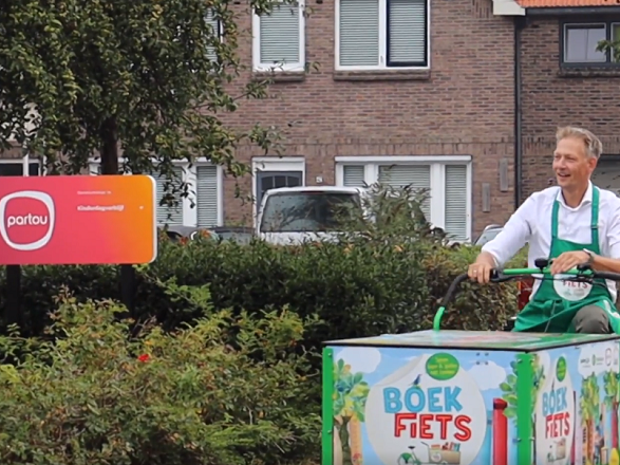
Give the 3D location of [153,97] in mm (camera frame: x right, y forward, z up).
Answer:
(-1395, 17827, 1202)

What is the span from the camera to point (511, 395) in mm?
7075

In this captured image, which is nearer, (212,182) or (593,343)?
(593,343)

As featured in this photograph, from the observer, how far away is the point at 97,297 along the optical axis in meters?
12.7

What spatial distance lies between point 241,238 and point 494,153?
24279 millimetres

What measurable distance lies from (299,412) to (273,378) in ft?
1.31

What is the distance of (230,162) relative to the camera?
61.2ft

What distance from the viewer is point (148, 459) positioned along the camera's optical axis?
31.7 ft

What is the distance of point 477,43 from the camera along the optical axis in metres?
39.8

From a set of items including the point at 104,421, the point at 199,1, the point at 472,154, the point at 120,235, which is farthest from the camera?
the point at 472,154

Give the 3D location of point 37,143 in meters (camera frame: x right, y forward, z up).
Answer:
(-2.26, 16.59, 0.74)

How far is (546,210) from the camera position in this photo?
8741 millimetres

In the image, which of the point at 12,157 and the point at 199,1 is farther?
the point at 12,157

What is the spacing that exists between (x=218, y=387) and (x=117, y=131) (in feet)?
26.3

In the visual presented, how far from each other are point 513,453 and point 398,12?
110 feet

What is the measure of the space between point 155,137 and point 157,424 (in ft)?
28.0

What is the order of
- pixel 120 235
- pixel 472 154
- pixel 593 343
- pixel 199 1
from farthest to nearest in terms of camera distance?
pixel 472 154 > pixel 199 1 > pixel 120 235 > pixel 593 343

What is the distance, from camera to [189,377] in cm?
983

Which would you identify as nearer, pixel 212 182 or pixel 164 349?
pixel 164 349

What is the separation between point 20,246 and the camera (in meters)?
12.0

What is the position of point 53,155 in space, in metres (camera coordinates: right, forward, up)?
(-2.23, 17.39, 0.67)

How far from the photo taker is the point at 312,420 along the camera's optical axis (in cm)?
1109

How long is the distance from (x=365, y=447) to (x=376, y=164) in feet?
108
